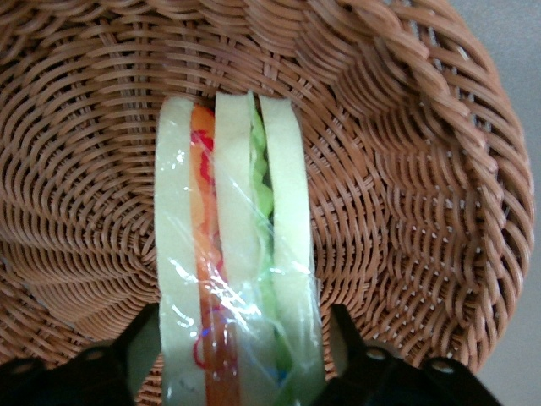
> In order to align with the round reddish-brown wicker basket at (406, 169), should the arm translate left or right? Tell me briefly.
Relative to the gripper, the round reddish-brown wicker basket at (406, 169) is on the right.
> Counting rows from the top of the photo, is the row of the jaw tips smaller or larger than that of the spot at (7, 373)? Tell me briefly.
The row number is smaller for the jaw tips.
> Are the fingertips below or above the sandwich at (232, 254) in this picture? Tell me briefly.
In the picture, the fingertips are below the sandwich at (232, 254).
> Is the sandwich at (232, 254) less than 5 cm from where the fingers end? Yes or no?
No
